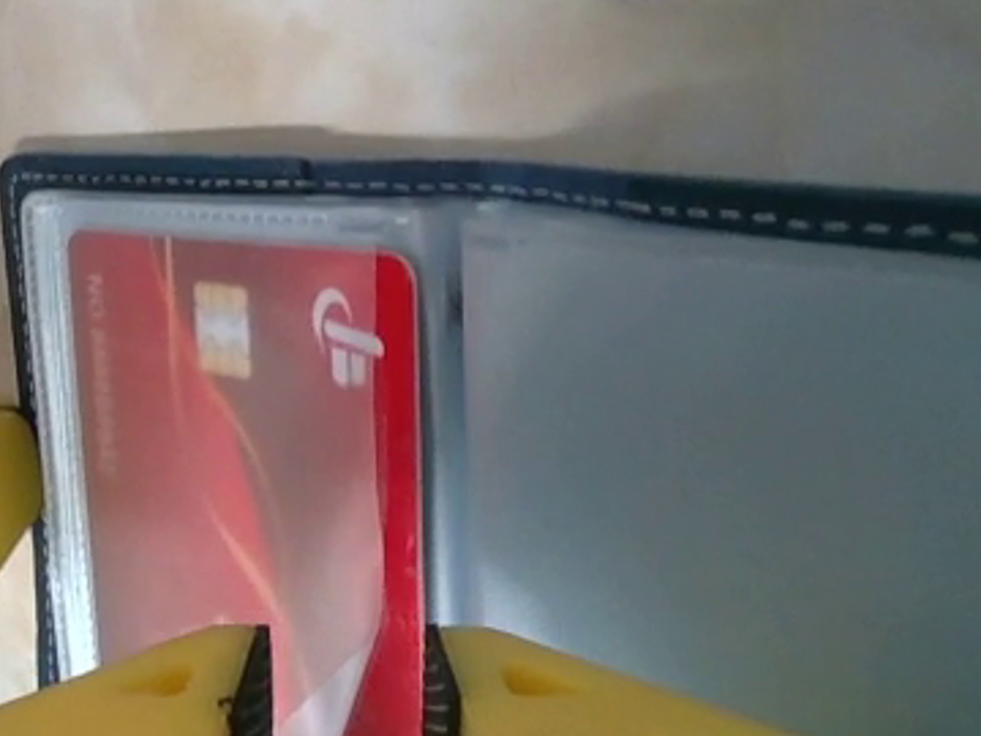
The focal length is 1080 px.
Is the red credit card near (249, 372) beyond where the jaws end up after a 10 centimeters advance along their pointing direction?
[1] No [2] Yes
1
In the photo, does the red credit card near (249, 372) appear to the left of the hand?
[1] Yes [2] No
1
